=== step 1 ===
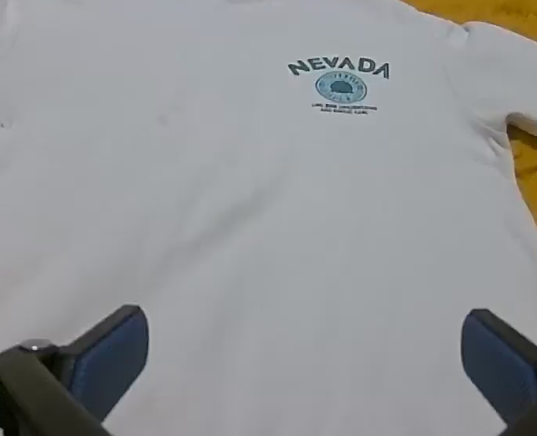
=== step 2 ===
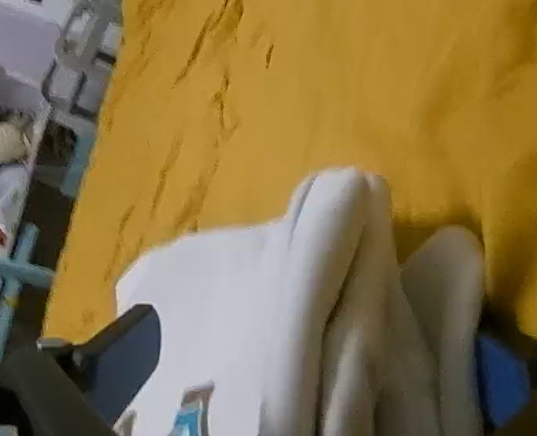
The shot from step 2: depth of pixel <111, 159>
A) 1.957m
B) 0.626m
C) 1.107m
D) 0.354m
C
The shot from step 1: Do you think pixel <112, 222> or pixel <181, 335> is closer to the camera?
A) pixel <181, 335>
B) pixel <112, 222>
A
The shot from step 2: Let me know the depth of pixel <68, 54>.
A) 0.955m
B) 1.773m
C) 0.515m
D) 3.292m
B
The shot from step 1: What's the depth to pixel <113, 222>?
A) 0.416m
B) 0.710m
A
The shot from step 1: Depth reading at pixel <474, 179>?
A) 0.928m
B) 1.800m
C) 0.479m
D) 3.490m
C
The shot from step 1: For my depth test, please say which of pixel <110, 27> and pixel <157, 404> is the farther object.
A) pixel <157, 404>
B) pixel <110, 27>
B
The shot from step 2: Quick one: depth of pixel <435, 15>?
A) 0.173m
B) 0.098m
A
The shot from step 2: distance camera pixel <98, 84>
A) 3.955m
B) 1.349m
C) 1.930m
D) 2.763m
C
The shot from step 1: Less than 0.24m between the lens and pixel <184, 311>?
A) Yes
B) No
B
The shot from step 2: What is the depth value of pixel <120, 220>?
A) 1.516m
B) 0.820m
B
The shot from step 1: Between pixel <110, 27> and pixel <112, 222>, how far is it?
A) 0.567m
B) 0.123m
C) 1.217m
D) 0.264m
D
